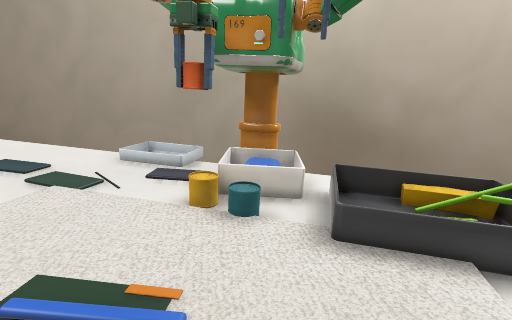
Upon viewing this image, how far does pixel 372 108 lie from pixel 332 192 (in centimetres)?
104.4

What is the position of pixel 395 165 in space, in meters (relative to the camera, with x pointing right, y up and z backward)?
(0.679, -0.027, -1.366)

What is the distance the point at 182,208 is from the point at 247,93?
0.670 m

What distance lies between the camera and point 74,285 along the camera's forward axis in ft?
0.837

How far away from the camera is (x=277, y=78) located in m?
0.990

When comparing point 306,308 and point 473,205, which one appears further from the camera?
point 473,205

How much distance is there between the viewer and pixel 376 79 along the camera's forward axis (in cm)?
130.3

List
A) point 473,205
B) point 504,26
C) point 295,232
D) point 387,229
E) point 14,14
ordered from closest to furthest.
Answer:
point 387,229 → point 295,232 → point 473,205 → point 504,26 → point 14,14

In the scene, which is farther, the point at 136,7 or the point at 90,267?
the point at 136,7

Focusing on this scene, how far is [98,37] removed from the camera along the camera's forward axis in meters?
1.596

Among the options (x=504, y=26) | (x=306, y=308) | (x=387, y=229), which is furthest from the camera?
(x=504, y=26)

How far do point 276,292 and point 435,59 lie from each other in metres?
1.360

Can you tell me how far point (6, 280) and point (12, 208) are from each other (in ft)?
0.629

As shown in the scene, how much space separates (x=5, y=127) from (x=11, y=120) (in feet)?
0.268

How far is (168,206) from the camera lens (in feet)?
1.423

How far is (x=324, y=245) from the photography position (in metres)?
0.343

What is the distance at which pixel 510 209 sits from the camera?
0.440 m

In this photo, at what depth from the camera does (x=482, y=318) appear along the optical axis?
0.240 meters

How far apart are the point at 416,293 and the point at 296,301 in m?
0.118

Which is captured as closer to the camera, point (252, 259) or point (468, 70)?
point (252, 259)

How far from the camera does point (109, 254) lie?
30.4 cm

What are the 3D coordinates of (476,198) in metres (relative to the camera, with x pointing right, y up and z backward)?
(0.363, -0.063, -0.462)

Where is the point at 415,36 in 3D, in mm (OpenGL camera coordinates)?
(698, 541, -1229)
